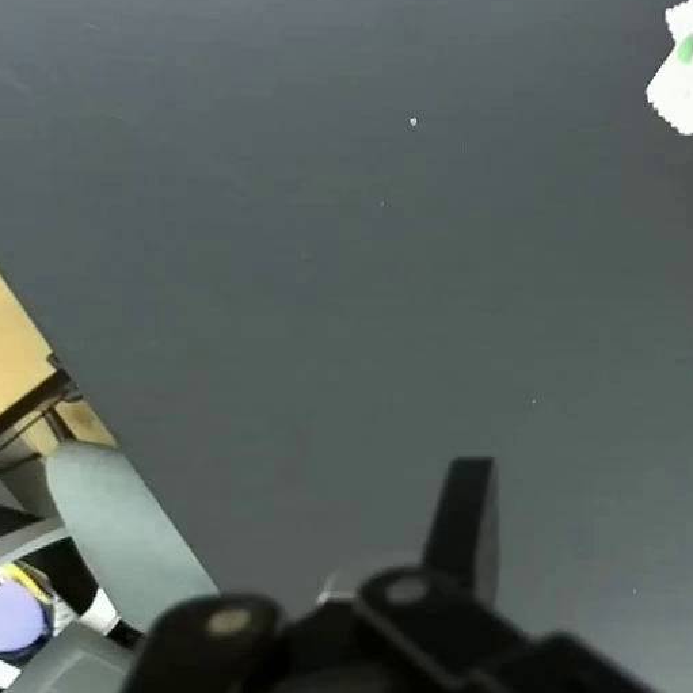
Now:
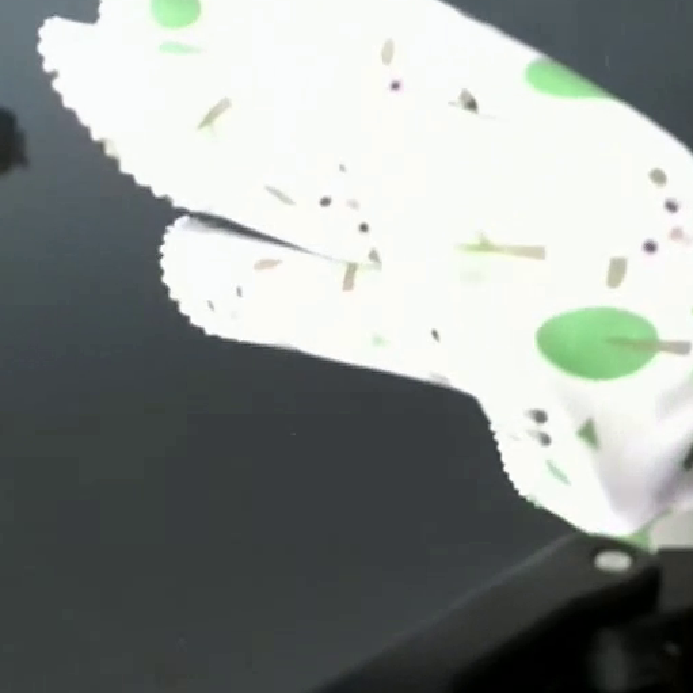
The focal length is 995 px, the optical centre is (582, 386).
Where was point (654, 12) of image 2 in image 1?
out of view
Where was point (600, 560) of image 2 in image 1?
on the gripper
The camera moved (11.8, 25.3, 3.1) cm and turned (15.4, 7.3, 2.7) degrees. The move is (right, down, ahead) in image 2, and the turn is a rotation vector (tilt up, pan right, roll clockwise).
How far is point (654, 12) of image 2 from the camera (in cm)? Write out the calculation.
Match in image 1: out of view, so can't triangulate
Depth: about 39.4 cm
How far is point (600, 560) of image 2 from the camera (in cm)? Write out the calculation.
Match in image 1: it moves with the camera, so can't triangulate
Depth: about 11.9 cm
